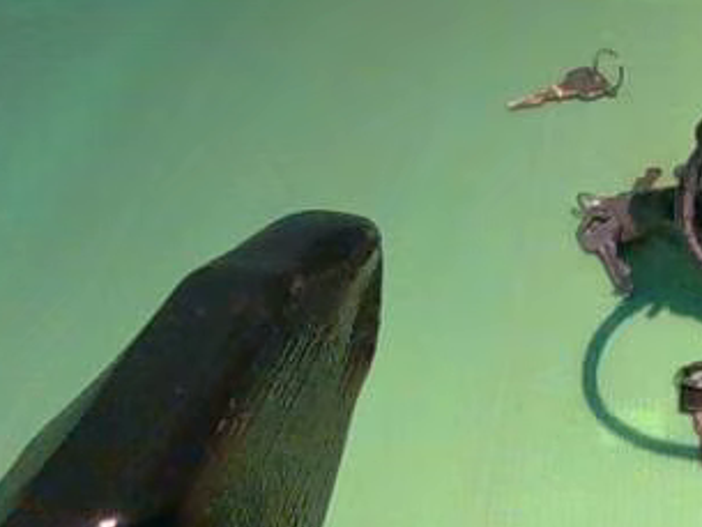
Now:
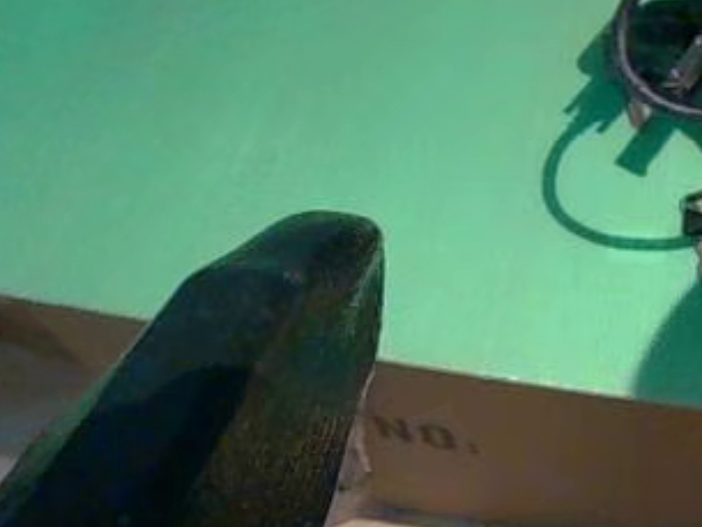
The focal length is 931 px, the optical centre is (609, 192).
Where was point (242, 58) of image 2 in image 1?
[201, 245]
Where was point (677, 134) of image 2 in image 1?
[672, 305]
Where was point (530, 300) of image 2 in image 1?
[519, 499]
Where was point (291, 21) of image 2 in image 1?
[253, 202]
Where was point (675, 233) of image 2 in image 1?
[673, 411]
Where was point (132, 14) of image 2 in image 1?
[85, 204]
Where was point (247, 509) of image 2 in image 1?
on the gripper
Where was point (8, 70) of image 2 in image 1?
out of view
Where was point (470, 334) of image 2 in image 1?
out of view
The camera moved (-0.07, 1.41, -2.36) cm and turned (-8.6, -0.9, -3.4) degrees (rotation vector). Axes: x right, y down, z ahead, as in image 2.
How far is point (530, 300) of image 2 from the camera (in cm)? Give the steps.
In image 1: (519, 499)
Lens distortion: small
With the camera's turn undone = (519, 499) rotated by (8.6, 0.9, 3.4) degrees = (523, 345)
Shift in y = 345 − 300 = 45 px
Pixels from centre = 345 − 192 = 153 px
Depth = (focal length × move down − pixels from centre × move ahead) / shift = (931 × 1.41 − 153 × (-2.36)) / 45 = (1312.71 − (-361.08)) / 45 = 1673.79 / 45 = 37.2 cm
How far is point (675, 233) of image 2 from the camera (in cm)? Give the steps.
In image 1: (673, 411)
Lens distortion: small
With the camera's turn undone = (673, 411) rotated by (8.6, 0.9, 3.4) degrees = (677, 271)
Shift in y = 271 − 233 = 38 px
Pixels from centre = 271 − 192 = 79 px
Depth = (focal length × move down − pixels from centre × move ahead) / shift = (931 × 1.41 − 79 × (-2.36)) / 38 = (1312.71 − (-186.44)) / 38 = 1499.15 / 38 = 39.5 cm
